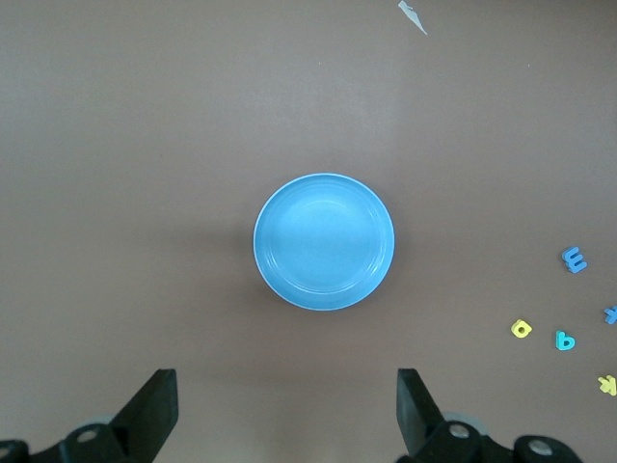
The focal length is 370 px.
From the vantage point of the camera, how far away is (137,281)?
21.85 inches

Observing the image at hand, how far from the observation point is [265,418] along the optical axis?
1.970ft

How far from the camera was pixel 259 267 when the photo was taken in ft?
1.726

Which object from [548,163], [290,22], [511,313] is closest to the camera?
[290,22]

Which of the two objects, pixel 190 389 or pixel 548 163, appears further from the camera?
pixel 190 389

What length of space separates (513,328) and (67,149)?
2.321ft

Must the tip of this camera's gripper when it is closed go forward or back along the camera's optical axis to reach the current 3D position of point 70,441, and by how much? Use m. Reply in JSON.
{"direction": "back", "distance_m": 0.062}

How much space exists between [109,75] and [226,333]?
0.399 meters

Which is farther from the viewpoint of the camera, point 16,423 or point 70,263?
point 16,423

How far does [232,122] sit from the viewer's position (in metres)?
0.514

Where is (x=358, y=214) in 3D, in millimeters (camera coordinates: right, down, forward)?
(66, -30, 534)

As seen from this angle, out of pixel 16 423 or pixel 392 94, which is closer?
pixel 392 94

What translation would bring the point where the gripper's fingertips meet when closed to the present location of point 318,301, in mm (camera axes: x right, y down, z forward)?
(21, 33, 379)

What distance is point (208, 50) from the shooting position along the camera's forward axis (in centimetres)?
49.6

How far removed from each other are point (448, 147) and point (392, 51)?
0.494ft

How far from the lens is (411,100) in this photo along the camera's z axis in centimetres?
51.2

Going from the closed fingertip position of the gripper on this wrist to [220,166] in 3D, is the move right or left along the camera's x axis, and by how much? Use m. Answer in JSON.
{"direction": "left", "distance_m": 0.118}

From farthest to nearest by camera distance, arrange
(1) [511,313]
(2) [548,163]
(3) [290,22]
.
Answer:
(1) [511,313], (2) [548,163], (3) [290,22]

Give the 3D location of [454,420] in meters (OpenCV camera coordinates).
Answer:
(0.231, 0.297, 0.598)

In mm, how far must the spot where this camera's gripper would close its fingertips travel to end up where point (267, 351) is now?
434

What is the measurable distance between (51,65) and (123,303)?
34.4cm

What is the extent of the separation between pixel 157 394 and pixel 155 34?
1.667 feet

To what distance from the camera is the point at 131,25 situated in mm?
489

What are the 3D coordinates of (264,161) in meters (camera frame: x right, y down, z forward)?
(-0.066, -0.104, 0.524)

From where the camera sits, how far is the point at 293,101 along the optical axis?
0.510 metres

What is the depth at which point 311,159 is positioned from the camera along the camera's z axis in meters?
0.525

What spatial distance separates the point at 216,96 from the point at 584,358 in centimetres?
68.5
